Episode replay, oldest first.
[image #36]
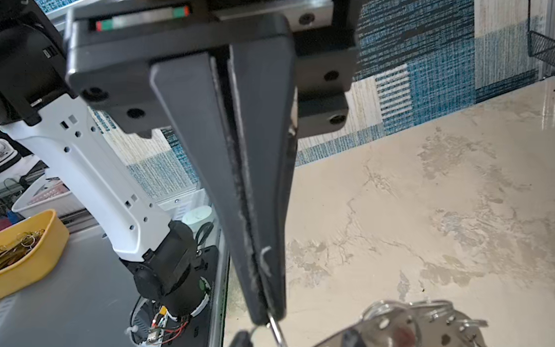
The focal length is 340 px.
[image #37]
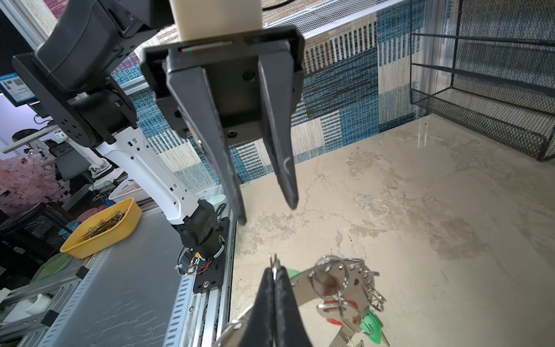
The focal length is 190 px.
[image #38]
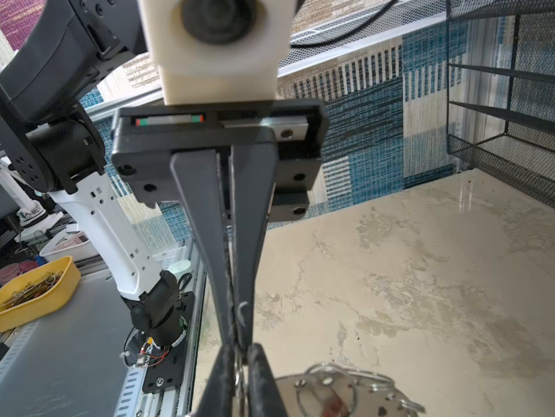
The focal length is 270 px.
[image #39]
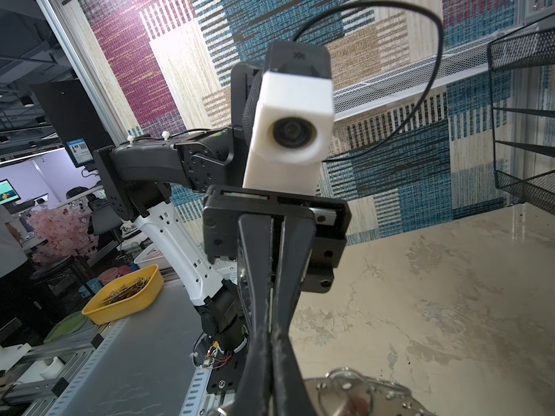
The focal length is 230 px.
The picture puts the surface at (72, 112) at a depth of 69.9 cm.
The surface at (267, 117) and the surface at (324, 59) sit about 3.2 cm from each other.
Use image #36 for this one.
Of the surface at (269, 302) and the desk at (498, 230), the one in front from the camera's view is the surface at (269, 302).
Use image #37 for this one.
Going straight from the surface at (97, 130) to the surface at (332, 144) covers 67.4 cm.
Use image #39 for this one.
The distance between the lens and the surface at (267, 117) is 10.2 cm.
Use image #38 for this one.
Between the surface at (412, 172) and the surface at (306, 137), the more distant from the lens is the surface at (412, 172).
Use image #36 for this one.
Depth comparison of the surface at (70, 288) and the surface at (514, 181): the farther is the surface at (70, 288).
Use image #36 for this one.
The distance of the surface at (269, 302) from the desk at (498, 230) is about 45.3 cm.
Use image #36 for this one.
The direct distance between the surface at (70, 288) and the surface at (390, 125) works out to 73.1 cm.
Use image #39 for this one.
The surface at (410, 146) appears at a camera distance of 64.2 cm.
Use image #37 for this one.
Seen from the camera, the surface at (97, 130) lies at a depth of 30.9 cm.
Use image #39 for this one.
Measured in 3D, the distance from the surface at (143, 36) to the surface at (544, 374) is 97.3 cm.
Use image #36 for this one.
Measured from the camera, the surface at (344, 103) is 15.3 cm away.
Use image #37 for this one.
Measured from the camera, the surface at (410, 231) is 39.1 cm away.
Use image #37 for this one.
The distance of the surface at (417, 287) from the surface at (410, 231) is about 10.5 cm.
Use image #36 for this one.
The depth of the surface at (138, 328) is 53.9 cm.
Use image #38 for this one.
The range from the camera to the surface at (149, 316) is 43.8 cm.
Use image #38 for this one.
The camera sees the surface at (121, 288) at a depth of 41.6 cm.
